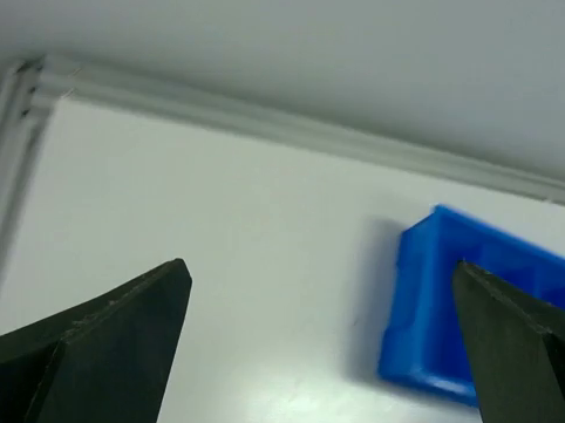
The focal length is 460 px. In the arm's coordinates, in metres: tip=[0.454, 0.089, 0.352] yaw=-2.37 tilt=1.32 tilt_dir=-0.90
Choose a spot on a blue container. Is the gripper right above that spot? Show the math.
Blue container: at (443, 237)
Spot straight below the gripper: (198, 374)
Gap right in the picture ~ 0.259 m
Gap up in the picture ~ 0.159 m
Picture right, in the arm's axes = (cos(yaw), sin(yaw)) = (cos(-2.37), sin(-2.37)) = (-0.717, -0.697)
Picture up, in the arm's axes = (-sin(yaw), cos(yaw)) = (0.697, -0.717)
Move = gap right * picture right + gap up * picture up = 0.259 * (-0.717, -0.697) + 0.159 * (0.697, -0.717) = (-0.075, -0.295) m
Target = tip + move = (0.454, 0.089) + (-0.075, -0.295) = (0.379, -0.206) m
Distance to move = sqrt((-0.075)**2 + (-0.295)**2) = 0.304 m
Lined up (within 0.02 m)? 0.304 >= 0.02, so no
